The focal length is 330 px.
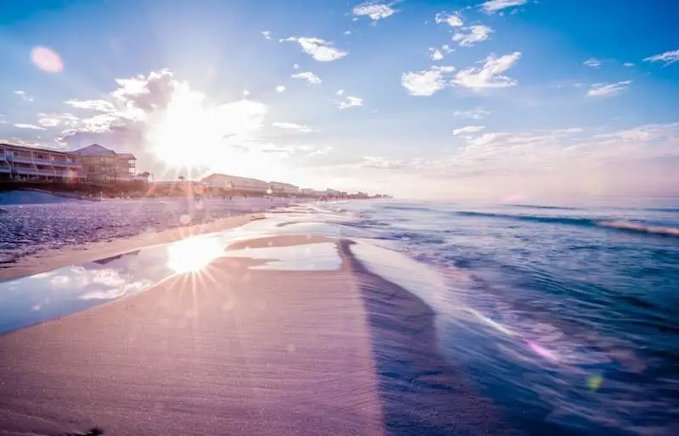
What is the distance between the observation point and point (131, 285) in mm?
7602

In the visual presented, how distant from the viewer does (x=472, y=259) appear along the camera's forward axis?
546 inches

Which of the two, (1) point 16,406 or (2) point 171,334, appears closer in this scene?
(1) point 16,406

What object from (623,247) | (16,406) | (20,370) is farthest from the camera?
(623,247)

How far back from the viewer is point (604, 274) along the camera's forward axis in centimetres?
1145

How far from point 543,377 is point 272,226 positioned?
21.7 meters

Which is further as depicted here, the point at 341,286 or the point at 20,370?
the point at 341,286

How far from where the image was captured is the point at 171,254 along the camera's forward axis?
38.7 feet

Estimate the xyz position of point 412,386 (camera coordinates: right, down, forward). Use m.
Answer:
(0.80, 1.83, 3.59)

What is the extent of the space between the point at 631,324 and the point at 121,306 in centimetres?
998

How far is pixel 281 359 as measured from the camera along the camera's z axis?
4.01 m

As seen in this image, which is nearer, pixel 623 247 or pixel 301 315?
pixel 301 315

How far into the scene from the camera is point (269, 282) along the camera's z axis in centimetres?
812

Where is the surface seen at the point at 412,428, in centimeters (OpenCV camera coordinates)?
(63, 183, 287)

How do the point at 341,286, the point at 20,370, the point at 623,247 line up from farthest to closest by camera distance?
1. the point at 623,247
2. the point at 341,286
3. the point at 20,370

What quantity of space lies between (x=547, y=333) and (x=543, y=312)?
4.75 feet

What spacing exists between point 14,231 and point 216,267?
1388 cm

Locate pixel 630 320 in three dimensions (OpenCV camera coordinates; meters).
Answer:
(6.24, 2.19, 7.09)

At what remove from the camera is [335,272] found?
9320mm

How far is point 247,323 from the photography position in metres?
5.23

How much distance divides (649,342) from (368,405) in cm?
603

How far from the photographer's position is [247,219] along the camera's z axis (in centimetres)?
3095

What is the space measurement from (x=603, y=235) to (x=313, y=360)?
26.1 m
